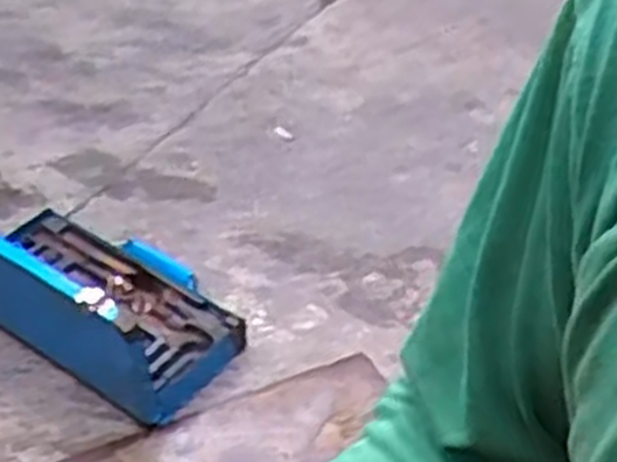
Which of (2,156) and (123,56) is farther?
(123,56)

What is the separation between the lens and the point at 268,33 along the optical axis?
1.757 metres

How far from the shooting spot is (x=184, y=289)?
1.185 metres

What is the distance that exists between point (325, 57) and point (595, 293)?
1.411 m

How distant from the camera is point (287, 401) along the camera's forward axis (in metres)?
1.076

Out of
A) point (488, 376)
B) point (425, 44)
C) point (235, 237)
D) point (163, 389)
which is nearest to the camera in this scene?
point (488, 376)

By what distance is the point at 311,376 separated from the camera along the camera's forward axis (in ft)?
3.617

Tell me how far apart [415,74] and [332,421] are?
0.740 metres

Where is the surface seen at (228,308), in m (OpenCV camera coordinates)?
(-0.092, 0.090, 1.174)

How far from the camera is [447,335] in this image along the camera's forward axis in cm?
43.6

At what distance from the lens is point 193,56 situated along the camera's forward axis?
1697mm

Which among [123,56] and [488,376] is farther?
[123,56]

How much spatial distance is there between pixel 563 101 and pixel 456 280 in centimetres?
11.7

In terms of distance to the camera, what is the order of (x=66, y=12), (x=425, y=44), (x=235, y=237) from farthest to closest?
(x=66, y=12)
(x=425, y=44)
(x=235, y=237)

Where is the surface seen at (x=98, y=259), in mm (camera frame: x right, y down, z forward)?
(-256, 35, 1234)

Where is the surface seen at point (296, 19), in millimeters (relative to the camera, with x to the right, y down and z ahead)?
(-22, -366, 1806)

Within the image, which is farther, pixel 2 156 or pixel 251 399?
pixel 2 156

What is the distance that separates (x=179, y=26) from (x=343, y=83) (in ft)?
1.176

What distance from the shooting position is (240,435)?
1031 mm

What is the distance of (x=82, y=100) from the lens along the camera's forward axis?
5.245 feet

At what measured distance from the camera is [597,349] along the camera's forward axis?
30.5cm

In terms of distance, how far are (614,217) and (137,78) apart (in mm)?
1402

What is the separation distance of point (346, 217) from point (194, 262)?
0.216 meters
